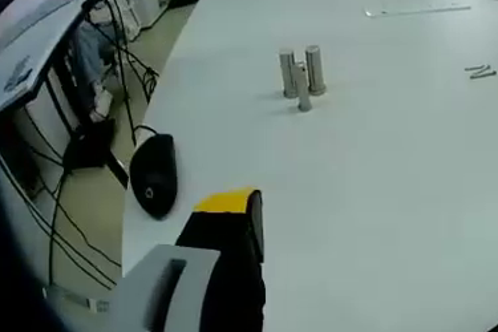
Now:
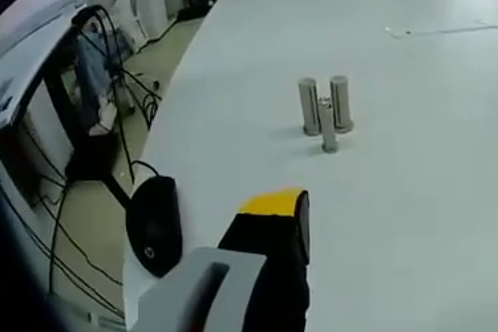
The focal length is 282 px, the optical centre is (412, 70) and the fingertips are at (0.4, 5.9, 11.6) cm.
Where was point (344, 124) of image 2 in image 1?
[318, 87]
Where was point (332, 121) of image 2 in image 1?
[307, 85]
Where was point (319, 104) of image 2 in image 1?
[295, 68]
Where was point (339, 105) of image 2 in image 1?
[313, 71]
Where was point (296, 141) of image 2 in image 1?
[276, 103]
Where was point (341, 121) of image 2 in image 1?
[316, 85]
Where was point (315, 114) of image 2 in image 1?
[292, 80]
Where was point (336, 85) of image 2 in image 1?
[310, 53]
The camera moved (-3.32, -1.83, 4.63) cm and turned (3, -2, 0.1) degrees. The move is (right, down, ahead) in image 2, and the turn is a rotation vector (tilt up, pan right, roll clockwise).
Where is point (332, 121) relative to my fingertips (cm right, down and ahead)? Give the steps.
In image 1: (307, 85)
Lens distortion: too large to triangulate
Depth by eye ≈ 27.2 cm
Right of the camera ≈ -8.0 cm
Down from the camera ≈ 5.1 cm
Offset = (right, down, depth) - fingertips = (-8.0, 5.1, 27.2) - (0.4, 5.9, 11.6) = (-8.4, -0.8, 15.6) cm
Between the fingers? no
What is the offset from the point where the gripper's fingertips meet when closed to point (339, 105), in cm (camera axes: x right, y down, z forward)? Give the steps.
In image 1: (313, 71)
Lens distortion: too large to triangulate
Depth by eye ≈ 30.0 cm
Right of the camera ≈ -8.0 cm
Down from the camera ≈ 3.8 cm
Offset = (right, down, depth) - fingertips = (-8.0, 3.8, 30.0) - (0.4, 5.9, 11.6) = (-8.4, -2.1, 18.4) cm
Between the fingers? no
